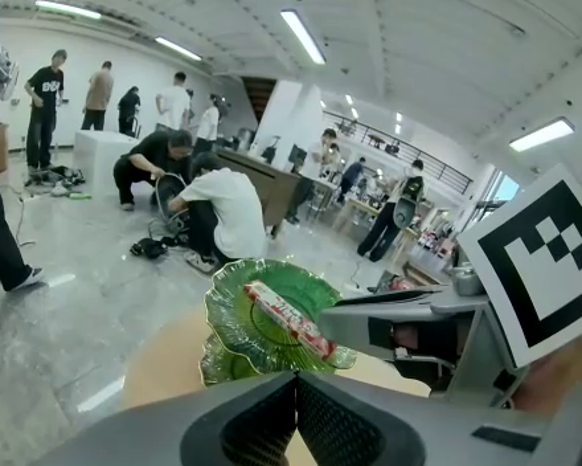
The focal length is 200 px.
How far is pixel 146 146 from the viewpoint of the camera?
4.997ft

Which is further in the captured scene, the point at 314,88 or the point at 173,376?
the point at 314,88

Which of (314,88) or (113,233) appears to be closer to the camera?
(113,233)

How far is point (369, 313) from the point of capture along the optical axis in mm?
116

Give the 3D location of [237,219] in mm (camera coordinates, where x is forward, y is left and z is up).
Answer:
(1197, 320, 88)

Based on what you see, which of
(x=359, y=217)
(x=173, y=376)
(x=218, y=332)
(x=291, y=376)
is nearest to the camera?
(x=291, y=376)

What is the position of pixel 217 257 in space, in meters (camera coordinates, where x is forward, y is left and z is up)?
(1.245, 0.474, -0.149)

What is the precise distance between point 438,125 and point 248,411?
454.3 centimetres

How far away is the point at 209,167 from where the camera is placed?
4.533ft

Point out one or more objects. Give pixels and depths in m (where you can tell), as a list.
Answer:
- packet (287,318): 0.187 m
- plate (251,342)

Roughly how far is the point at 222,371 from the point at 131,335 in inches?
28.58

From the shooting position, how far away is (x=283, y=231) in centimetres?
271.7

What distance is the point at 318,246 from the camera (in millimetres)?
2663

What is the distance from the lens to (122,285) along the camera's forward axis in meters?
0.912

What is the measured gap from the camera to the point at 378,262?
3076 mm

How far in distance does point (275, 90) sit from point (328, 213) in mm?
3239

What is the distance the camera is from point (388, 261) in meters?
3.343

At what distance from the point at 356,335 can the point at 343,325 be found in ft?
0.044
